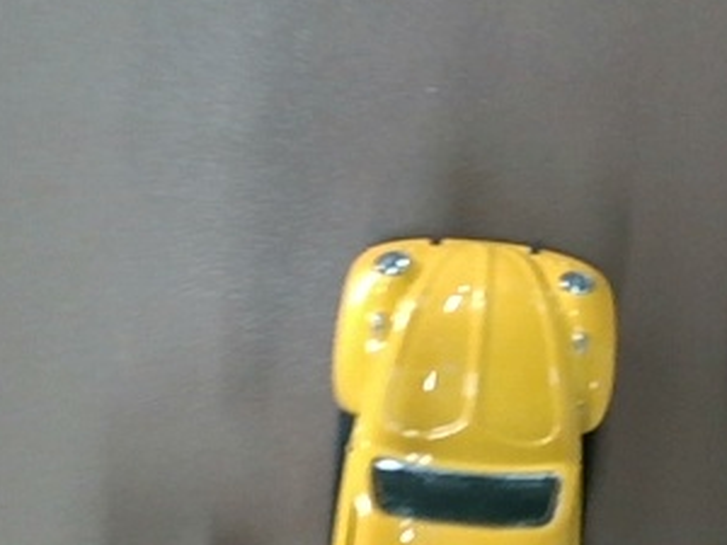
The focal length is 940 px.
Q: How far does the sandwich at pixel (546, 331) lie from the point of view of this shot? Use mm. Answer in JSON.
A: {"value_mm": null}
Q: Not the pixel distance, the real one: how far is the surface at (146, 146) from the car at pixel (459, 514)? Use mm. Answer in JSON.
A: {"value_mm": 86}
